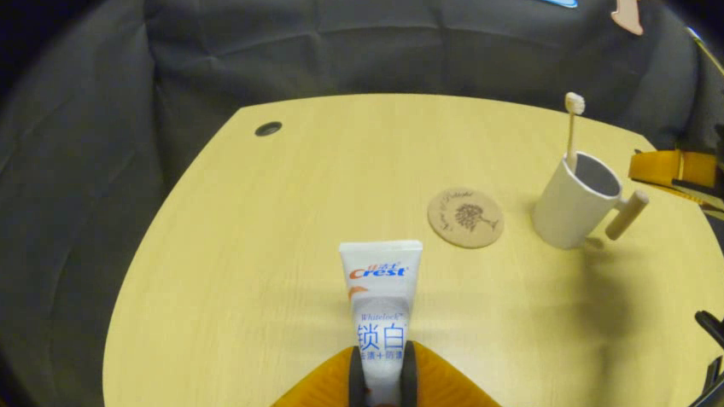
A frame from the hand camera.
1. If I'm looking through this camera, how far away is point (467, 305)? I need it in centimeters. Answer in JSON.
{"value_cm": 24.1}
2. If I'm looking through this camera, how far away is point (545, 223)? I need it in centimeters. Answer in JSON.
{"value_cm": 28.0}
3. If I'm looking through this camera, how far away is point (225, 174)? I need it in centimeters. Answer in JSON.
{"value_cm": 44.1}
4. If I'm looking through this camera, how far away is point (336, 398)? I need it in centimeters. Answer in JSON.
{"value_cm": 8.3}
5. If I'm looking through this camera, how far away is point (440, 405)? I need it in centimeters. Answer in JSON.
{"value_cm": 7.4}
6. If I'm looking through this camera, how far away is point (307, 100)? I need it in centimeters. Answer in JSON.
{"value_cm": 63.2}
